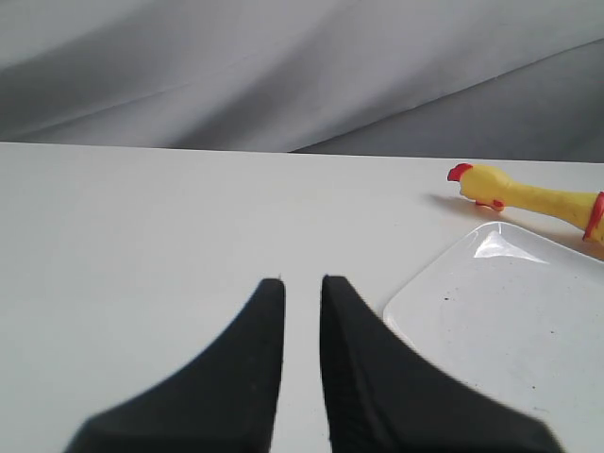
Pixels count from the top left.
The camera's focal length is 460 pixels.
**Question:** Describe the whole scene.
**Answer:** A white tabletop fills most of the view, with a grey backdrop behind it. On the right there is a flat white tray-like object with rounded corners, and a yellow rubber-chicken-like toy with red parts lies by its far edge. Two dark gripper fingers reach in from the bottom of the picture.

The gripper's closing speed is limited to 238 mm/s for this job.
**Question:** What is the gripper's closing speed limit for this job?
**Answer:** 238 mm/s

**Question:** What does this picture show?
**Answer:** It shows a dark two-fingered gripper over a white table, with a white tray-like object and a yellow and red toy on the right.

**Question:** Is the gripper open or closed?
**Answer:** Slightly open

**Question:** Tell me the distance between the camera and the point at [500, 320]. Round it. Reply in plain English.
**Answer:** 38cm.

